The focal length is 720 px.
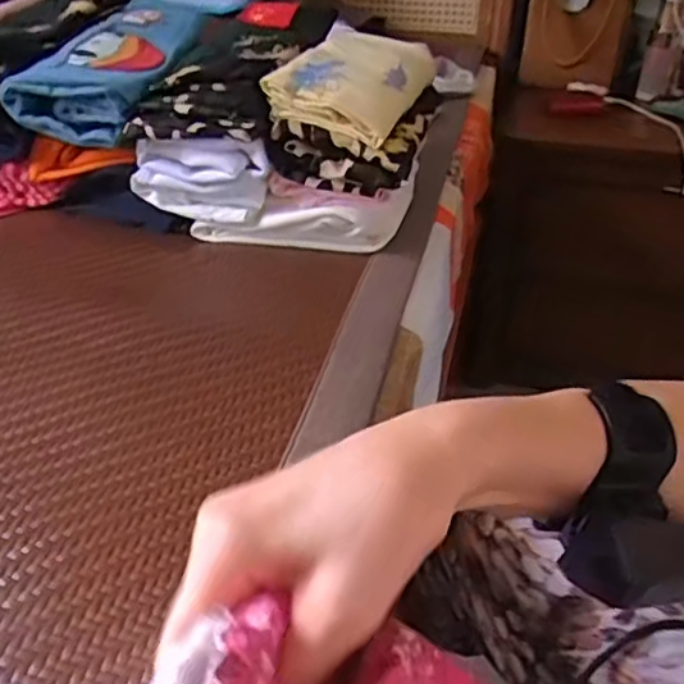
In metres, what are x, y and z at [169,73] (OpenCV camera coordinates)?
(-0.150, -0.233, 0.630)

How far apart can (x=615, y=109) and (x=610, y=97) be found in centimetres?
2.7

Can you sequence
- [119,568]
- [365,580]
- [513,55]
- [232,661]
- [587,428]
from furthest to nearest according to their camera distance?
[513,55]
[119,568]
[587,428]
[365,580]
[232,661]

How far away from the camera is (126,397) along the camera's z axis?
1.572ft

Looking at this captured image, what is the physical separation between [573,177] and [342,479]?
38.92 inches

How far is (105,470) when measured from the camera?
42.5 cm

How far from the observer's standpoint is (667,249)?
1.15 metres

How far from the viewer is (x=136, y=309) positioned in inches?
22.94

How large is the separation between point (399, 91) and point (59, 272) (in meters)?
0.34

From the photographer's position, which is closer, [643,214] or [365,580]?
[365,580]

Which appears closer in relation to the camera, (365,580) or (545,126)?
(365,580)

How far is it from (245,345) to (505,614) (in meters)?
0.27

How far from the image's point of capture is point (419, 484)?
0.793ft

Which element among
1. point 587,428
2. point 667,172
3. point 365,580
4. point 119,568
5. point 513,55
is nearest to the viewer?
point 365,580

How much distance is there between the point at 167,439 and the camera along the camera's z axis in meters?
0.45

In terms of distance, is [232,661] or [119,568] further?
[119,568]

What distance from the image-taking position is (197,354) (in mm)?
524

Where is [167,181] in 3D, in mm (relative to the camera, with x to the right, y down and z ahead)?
(-157, -144, 649)

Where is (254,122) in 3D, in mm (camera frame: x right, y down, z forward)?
(-73, -184, 606)

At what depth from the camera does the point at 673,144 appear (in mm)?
1044

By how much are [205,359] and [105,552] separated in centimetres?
17.7

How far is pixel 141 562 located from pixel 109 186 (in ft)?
1.43

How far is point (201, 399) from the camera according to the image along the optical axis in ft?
1.58
